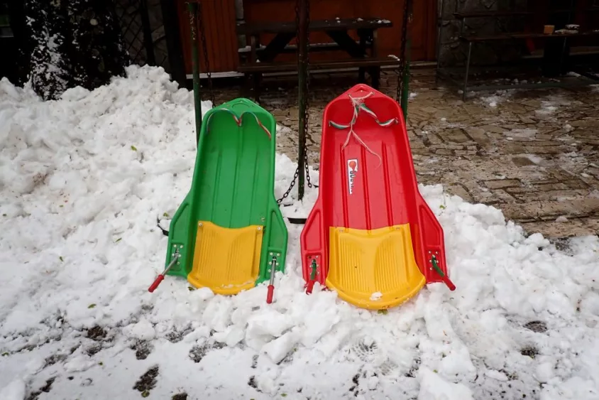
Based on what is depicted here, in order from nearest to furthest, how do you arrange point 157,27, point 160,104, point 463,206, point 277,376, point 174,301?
point 277,376 < point 174,301 < point 463,206 < point 160,104 < point 157,27

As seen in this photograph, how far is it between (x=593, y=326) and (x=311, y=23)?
16.8ft

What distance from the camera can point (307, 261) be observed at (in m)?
2.81

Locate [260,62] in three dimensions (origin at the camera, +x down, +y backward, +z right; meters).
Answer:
(-1.74, -6.10, -0.50)

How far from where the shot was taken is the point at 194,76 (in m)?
3.38

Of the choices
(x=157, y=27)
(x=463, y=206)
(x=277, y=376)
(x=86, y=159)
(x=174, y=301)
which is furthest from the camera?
(x=157, y=27)

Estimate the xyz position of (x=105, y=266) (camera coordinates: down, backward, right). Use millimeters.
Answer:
(417, -3043, -1227)

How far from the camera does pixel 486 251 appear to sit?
3.00m

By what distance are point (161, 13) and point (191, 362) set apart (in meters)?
5.67

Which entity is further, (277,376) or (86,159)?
(86,159)

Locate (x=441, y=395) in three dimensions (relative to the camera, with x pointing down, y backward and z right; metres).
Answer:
(0.87, -2.16, 0.63)

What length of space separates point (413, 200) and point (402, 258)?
0.39m

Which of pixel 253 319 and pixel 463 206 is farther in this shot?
pixel 463 206

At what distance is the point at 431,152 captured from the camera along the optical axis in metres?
4.81

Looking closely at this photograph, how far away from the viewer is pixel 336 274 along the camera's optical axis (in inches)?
110

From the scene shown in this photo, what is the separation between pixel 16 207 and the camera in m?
3.50

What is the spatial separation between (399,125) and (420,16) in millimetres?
5457

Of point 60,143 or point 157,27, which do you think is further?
point 157,27

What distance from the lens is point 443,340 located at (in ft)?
8.01

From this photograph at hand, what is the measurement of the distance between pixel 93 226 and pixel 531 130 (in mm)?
4546

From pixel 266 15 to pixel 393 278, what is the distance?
5.89 meters

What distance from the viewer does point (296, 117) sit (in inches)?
230

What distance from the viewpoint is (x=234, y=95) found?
688 centimetres
